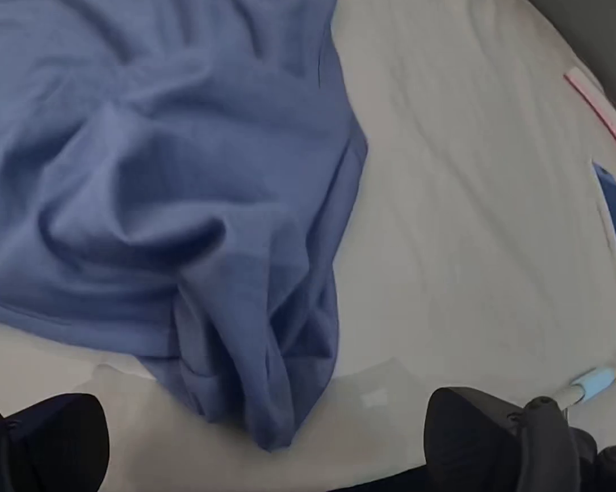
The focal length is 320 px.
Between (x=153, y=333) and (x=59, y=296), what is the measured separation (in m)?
0.07

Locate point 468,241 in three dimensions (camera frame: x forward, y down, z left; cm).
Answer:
(19.8, -0.3, -10.6)

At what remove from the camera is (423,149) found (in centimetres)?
20.6

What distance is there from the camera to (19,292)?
152 millimetres

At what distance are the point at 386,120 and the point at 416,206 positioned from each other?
0.06m

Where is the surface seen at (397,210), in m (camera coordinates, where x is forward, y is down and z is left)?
(0.193, -0.021, -0.055)

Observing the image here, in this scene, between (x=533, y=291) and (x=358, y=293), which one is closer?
(x=358, y=293)

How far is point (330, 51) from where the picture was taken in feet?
0.71

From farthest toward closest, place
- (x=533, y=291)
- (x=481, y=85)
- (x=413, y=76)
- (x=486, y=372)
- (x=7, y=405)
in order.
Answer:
(x=481, y=85), (x=413, y=76), (x=533, y=291), (x=486, y=372), (x=7, y=405)

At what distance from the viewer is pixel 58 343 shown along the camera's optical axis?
0.497 ft

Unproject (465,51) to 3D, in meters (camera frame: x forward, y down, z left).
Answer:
(0.276, -0.199, -0.171)

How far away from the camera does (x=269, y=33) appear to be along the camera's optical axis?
203 millimetres

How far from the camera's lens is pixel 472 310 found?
7.30 inches

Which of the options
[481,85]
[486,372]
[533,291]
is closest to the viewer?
[486,372]

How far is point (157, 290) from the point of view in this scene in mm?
171

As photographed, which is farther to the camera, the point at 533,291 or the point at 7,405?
the point at 533,291

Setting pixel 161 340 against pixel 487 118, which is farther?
pixel 487 118

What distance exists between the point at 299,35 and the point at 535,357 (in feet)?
0.94

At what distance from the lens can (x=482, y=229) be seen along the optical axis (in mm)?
202

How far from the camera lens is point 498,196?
209mm

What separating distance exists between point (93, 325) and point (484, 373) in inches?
9.51

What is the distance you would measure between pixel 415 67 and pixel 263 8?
131mm

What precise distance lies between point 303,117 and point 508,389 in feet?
0.76
